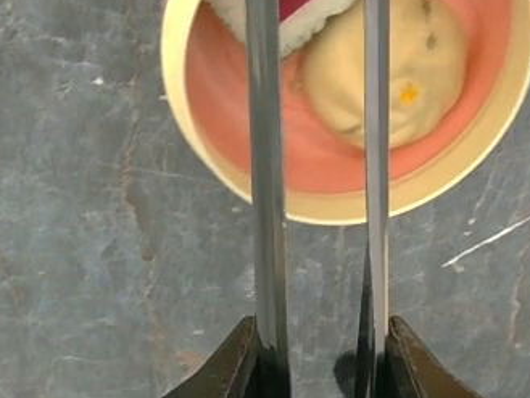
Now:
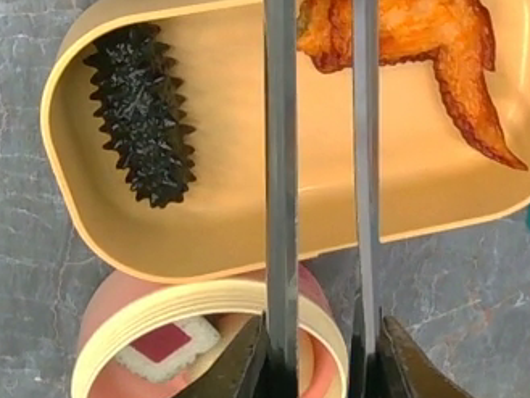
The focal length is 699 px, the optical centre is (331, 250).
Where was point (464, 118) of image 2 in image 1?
out of view
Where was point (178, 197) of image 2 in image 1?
out of view
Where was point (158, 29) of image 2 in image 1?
out of view
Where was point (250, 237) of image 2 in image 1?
out of view
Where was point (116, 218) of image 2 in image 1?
out of view
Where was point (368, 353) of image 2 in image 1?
on the gripper
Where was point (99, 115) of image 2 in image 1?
out of view
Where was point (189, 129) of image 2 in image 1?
out of view
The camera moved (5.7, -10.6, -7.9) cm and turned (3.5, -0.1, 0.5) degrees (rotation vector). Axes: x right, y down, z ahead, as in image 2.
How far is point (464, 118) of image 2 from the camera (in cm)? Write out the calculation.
Match in image 1: out of view, so can't triangulate
Estimated depth ≈ 26.9 cm
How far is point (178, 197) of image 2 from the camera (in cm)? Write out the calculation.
Match in image 1: out of view, so can't triangulate
Estimated depth ≈ 26.8 cm
